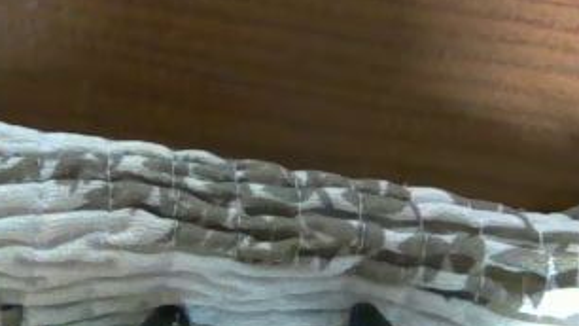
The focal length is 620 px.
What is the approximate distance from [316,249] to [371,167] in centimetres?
2.2

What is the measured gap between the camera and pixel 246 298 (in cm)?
9.3

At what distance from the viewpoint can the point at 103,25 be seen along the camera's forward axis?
94mm

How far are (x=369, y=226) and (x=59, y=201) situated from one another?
4.6 centimetres

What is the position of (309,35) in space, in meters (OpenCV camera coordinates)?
(0.003, -0.021, 0.102)

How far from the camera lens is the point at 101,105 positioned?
9.6cm

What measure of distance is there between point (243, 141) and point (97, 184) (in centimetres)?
2.5

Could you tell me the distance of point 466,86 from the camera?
11.0cm

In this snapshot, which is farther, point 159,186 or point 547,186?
point 547,186

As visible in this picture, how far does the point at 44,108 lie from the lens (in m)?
0.094

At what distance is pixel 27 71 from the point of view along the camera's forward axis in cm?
9.3

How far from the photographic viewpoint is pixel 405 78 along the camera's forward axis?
0.107m

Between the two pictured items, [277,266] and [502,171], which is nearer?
[277,266]

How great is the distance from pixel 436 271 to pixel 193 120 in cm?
4.5

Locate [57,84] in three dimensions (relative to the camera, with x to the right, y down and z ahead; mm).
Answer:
(-36, -12, 94)

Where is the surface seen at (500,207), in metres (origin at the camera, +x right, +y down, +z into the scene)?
(0.034, 0.007, 0.102)

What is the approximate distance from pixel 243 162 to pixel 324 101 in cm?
1.8

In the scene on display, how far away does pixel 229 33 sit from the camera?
0.325 feet

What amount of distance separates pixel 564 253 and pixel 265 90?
54mm

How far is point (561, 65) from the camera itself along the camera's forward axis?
113mm
